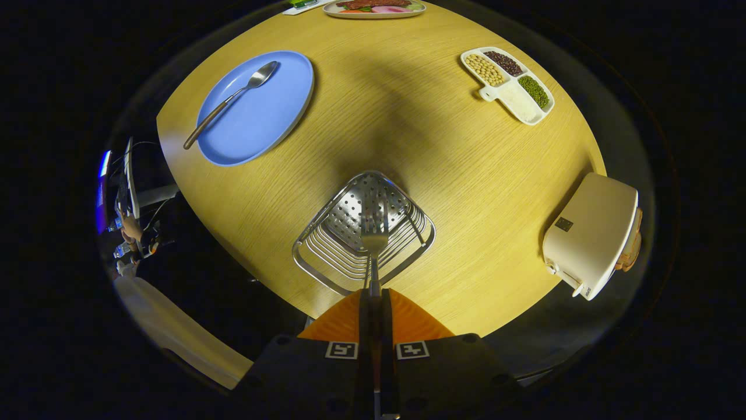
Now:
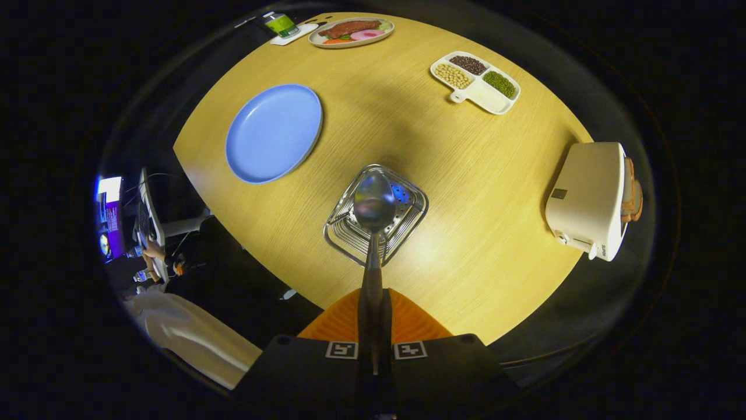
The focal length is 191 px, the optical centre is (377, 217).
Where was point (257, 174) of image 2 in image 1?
[227, 153]
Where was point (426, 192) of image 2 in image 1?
[424, 200]
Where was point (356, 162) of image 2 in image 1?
[347, 151]
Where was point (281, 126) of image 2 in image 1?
[264, 97]
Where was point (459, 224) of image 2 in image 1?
[453, 240]
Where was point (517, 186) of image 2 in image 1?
[524, 206]
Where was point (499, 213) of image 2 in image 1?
[497, 233]
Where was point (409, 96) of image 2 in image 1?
[429, 79]
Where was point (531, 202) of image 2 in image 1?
[533, 225]
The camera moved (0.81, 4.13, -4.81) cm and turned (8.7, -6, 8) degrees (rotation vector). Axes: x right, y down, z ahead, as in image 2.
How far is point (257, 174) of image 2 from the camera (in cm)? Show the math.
Match in image 1: (227, 153)
Lens distortion: too large to triangulate
Depth by eye ≈ 27.3 cm
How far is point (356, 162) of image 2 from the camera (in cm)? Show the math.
Match in image 1: (347, 151)
Lens distortion: too large to triangulate
Depth by eye ≈ 26.8 cm
